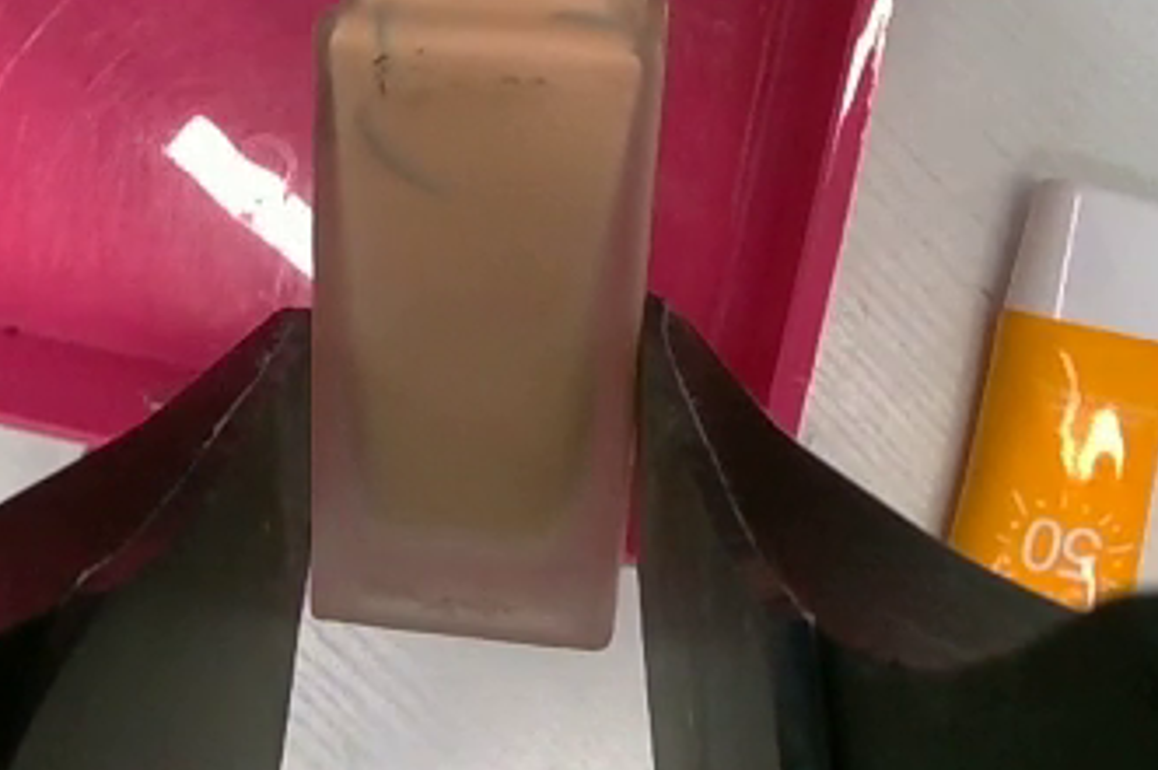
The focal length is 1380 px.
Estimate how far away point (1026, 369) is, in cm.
26.4
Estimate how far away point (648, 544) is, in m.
0.126
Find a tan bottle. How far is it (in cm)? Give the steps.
Pixel: (491, 47)
Edge pixels: (321, 109), (656, 133)
Span in pixels = √((656 − 321)² + (133 − 109)²) = 336 px
Physical span ≈ 3.2 cm
Depth = focal length × physical span ÷ span in pixels = 1380 × 3.2 ÷ 336 = 13.1 cm
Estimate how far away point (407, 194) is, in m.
0.134
